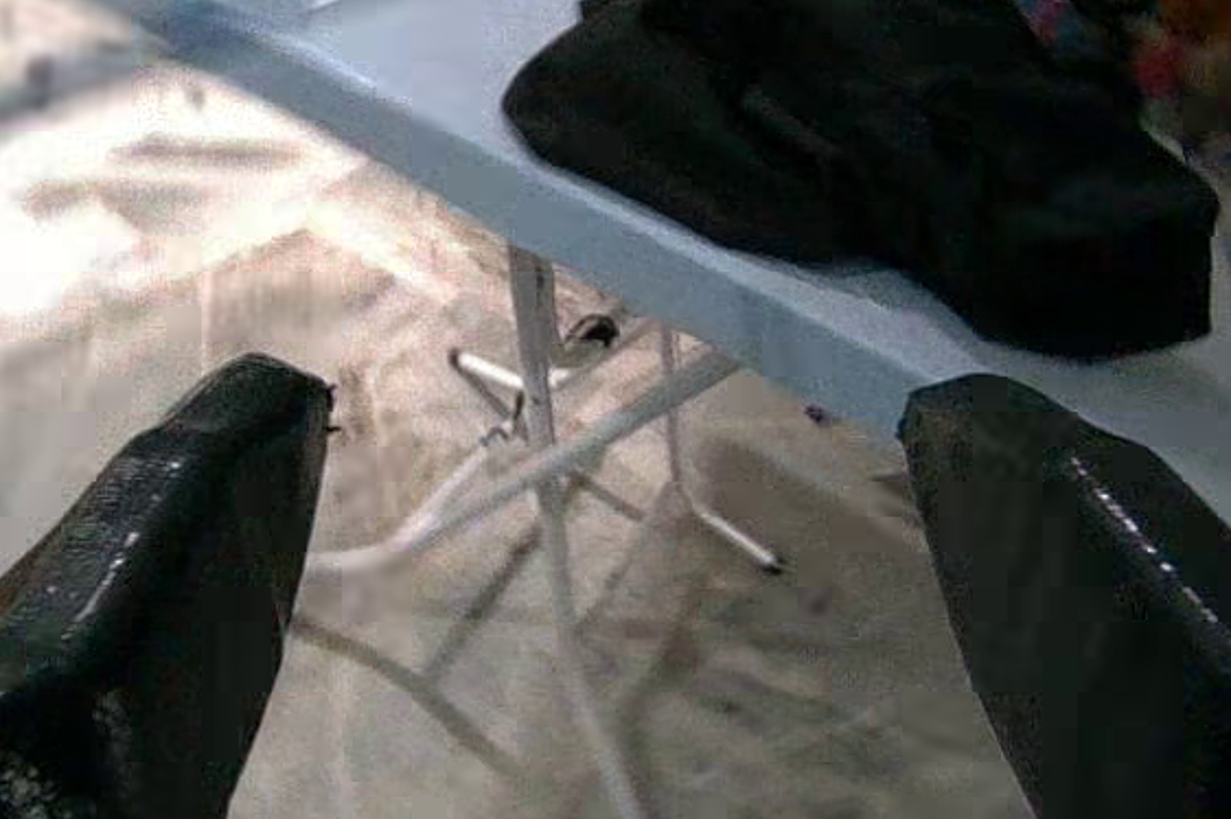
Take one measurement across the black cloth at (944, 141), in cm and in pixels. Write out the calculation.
Physical size ≈ 30.5 cm
Endpoints: (583, 15), (1209, 234)
Size in the image = sqrt((1209 - 583)^2 + (234 - 15)^2) = 663 px
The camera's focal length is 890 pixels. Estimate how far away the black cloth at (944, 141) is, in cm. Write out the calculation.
Distance = focal length * physical size / size in the image = 890 * 30.5 / 663 = 40.9 cm
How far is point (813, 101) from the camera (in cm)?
41.8
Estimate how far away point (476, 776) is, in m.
0.931
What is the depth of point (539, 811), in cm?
92.0
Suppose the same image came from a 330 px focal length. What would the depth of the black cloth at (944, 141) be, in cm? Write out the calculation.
Distance = focal length * physical size / size in the image = 330 * 30.5 / 663 = 15.2 cm
